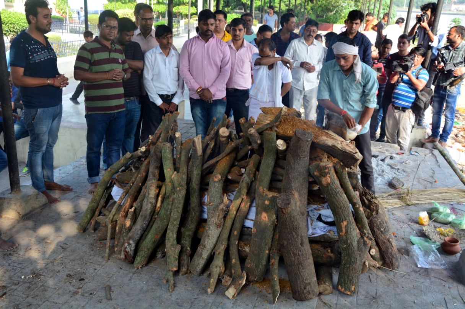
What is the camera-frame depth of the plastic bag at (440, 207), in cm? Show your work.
Edge pixels: (432, 203), (450, 211)
Actual size parallel to the image plane ≈ 25.2 cm
Apparent size = √((450 − 432)² + (211 − 203)²) = 20 px
Focal length ≈ 380 px
Depth = focal length × actual size ÷ apparent size = 380 × 25.2 ÷ 20 = 478.8 cm
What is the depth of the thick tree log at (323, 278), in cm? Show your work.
Edge pixels: (323, 265), (324, 295)
Actual size parallel to the image plane ≈ 26.3 cm
Apparent size = √((324 − 323)² + (295 − 265)²) = 30 px
Depth = focal length × actual size ÷ apparent size = 380 × 26.3 ÷ 30 = 333.1 cm
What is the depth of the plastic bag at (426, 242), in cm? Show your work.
Edge pixels: (410, 240), (440, 245)
Actual size parallel to the image plane ≈ 32.5 cm
Apparent size = √((440 − 410)² + (245 − 240)²) = 30 px
Depth = focal length × actual size ÷ apparent size = 380 × 32.5 ÷ 30 = 411.7 cm
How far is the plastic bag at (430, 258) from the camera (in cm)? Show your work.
Edge pixels: (410, 247), (446, 267)
Actual size parallel to the image plane ≈ 42.1 cm
Apparent size = √((446 − 410)² + (267 − 247)²) = 41 px
Depth = focal length × actual size ÷ apparent size = 380 × 42.1 ÷ 41 = 390.2 cm
